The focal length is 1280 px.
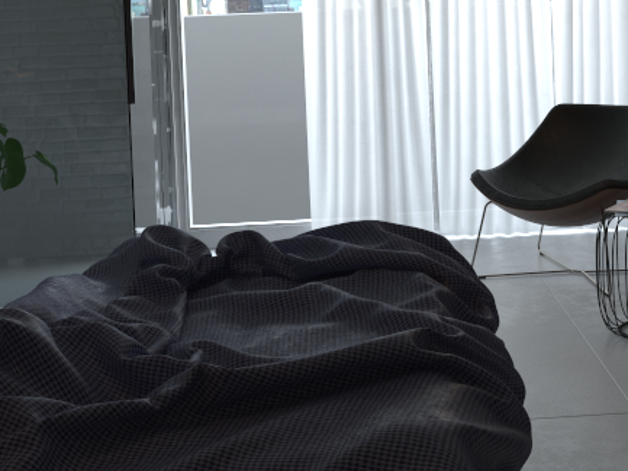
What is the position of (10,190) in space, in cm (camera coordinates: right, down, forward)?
(-119, -19, 521)

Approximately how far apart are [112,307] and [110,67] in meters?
2.29

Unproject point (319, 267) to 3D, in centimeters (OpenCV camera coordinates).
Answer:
(2, 7, 311)

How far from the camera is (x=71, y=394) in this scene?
96.6 inches

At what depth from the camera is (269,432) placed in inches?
88.8

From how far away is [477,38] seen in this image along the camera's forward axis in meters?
6.20

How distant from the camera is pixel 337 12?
618 cm

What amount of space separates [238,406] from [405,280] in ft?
2.31

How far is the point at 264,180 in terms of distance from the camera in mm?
6459

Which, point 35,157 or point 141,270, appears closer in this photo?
point 141,270

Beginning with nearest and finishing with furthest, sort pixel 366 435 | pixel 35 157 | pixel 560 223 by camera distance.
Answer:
pixel 366 435
pixel 35 157
pixel 560 223

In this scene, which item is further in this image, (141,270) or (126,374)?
(141,270)

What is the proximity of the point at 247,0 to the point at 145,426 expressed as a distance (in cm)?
420

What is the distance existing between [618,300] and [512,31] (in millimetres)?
1733

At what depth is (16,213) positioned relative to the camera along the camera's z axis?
17.2ft

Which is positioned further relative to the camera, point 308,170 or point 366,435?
point 308,170

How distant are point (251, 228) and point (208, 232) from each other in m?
0.21

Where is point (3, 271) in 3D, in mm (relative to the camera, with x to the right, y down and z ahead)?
(-1217, 129, 5274)

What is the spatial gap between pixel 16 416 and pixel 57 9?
3.09 m

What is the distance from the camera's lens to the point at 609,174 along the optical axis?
5557 millimetres

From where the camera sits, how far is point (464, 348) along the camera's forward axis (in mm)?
2588

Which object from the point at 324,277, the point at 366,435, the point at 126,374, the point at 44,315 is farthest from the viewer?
the point at 324,277

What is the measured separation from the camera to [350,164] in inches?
247
